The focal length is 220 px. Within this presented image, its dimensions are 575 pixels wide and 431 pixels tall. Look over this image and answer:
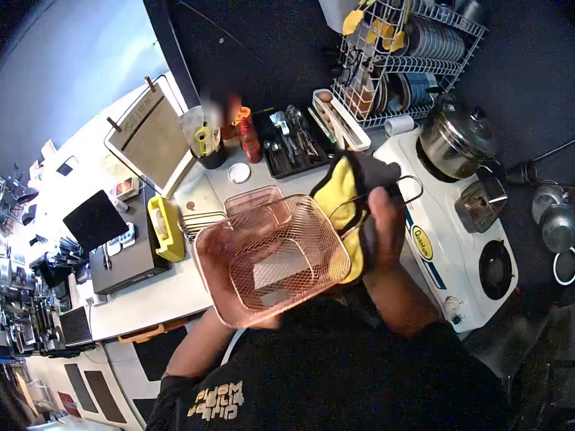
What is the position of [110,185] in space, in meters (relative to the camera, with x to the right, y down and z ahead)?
(-0.635, -0.115, 0.597)

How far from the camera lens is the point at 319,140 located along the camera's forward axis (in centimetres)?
76.1

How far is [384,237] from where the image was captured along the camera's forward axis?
202mm

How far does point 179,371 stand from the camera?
27.2 centimetres

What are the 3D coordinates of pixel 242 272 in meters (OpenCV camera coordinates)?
(-0.056, 0.069, 0.261)

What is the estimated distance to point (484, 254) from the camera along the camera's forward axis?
0.520 metres

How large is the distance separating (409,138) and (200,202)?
29.19 inches

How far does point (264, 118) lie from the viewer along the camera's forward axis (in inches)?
30.99

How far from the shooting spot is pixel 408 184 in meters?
0.624

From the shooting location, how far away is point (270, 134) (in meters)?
0.766

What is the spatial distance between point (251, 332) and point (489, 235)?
2.703 ft

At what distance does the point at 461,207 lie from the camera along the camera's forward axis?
21.10 inches

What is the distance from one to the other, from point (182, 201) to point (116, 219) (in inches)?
9.94

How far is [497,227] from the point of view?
539mm

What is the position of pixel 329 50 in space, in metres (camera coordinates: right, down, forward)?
(0.187, -0.789, 0.818)
